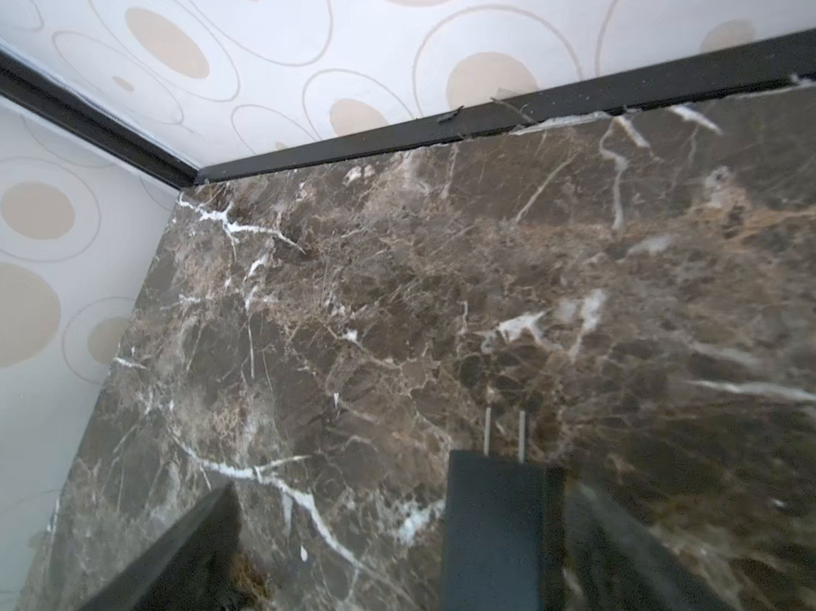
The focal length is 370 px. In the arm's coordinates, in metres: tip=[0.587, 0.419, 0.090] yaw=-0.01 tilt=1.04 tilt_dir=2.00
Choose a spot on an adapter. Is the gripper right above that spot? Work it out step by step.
Adapter: pixel (494, 537)
Going straight down, the gripper lands at: (467, 497)
Error right in the picture ≈ 0.008 m
Error up in the picture ≈ -0.011 m
Picture right, in the arm's axes = (cos(yaw), sin(yaw)) = (cos(-0.01), sin(-0.01)) = (1.000, -0.010)
Picture up, in the arm's axes = (-sin(yaw), cos(yaw)) = (0.010, 1.000)
Move = error right × picture right + error up × picture up = 0.008 × (1.000, -0.010) + (-0.011) × (0.010, 1.000) = (0.008, -0.011) m
Target = tip + move = (0.587, 0.419) + (0.008, -0.011) = (0.595, 0.408) m
Distance to move = √(0.008² + (-0.011)²) = 0.014 m
Lined up (within 0.02 m)? 0.014 < 0.02, so yes
